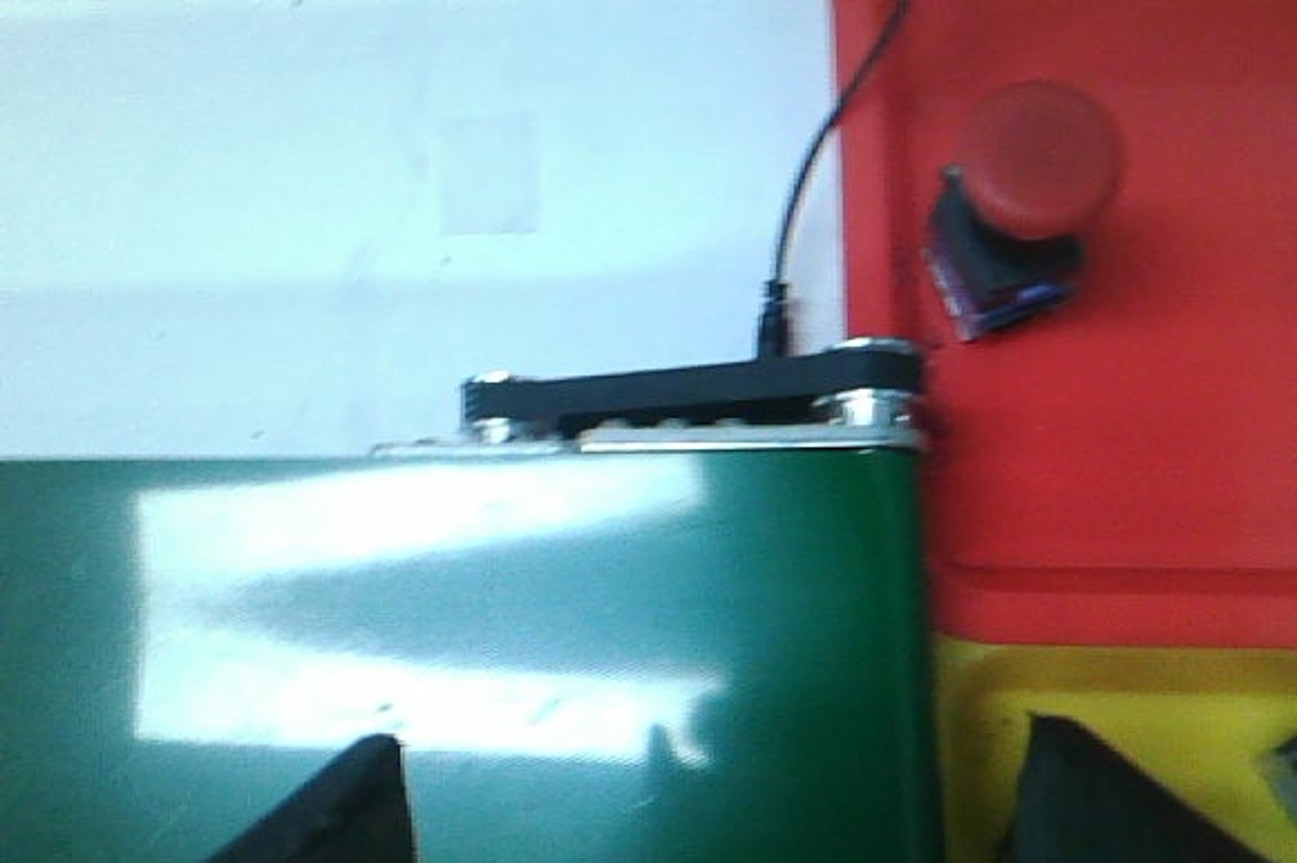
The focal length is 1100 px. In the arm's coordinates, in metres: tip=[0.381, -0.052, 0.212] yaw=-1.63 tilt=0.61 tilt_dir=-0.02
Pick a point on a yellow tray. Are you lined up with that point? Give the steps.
Yellow tray: pixel (1195, 714)
Where the gripper would land if lowered vertically: (752, 802)
Gap right in the picture ≈ 0.119 m
Gap up in the picture ≈ 0.020 m
Picture right, in the arm's axes = (cos(yaw), sin(yaw)) = (cos(-1.63), sin(-1.63)) = (-0.059, -0.998)
Picture up, in the arm's axes = (-sin(yaw), cos(yaw)) = (0.998, -0.059)
Move = gap right · picture right + gap up · picture up = 0.119 · (-0.059, -0.998) + 0.020 · (0.998, -0.059) = (0.013, -0.120) m
Goal = tip + move = (0.381, -0.052) + (0.013, -0.120) = (0.394, -0.172) m
Length of the move = √(0.013² + (-0.120)²) = 0.121 m
Lined up (within 0.02 m)? 0.121 ≥ 0.02, so no
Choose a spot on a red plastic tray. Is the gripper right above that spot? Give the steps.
Red plastic tray: pixel (1186, 459)
Where the gripper would land if lowered vertically: (752, 802)
Gap right in the picture ≈ 0.125 m
Gap up in the picture ≈ 0.092 m
Picture right, in the arm's axes = (cos(yaw), sin(yaw)) = (cos(-1.63), sin(-1.63)) = (-0.059, -0.998)
Picture up, in the arm's axes = (-sin(yaw), cos(yaw)) = (0.998, -0.059)
Move = gap right · picture right + gap up · picture up = 0.125 · (-0.059, -0.998) + 0.092 · (0.998, -0.059) = (0.084, -0.130) m
Goal = tip + move = (0.381, -0.052) + (0.084, -0.130) = (0.465, -0.182) m
Length of the move = √(0.084² + (-0.130)²) = 0.155 m
Lined up (within 0.02 m)? 0.155 ≥ 0.02, so no
